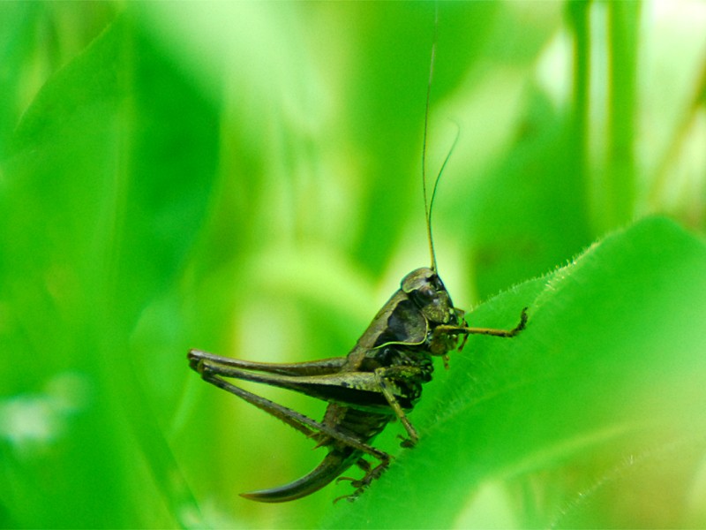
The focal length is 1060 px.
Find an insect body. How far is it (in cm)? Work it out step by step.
Pixel: (361, 377)
Endpoints: (241, 494), (449, 299)
Apparent span = √((449 − 241)² + (494 − 299)²) = 285 px
Real span ≈ 2.5 cm
Depth = focal length × real span ÷ apparent span = 1060 × 2.5 ÷ 285 = 9.3 cm
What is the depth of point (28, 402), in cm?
9.1
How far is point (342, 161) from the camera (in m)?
0.11
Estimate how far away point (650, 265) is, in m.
0.07
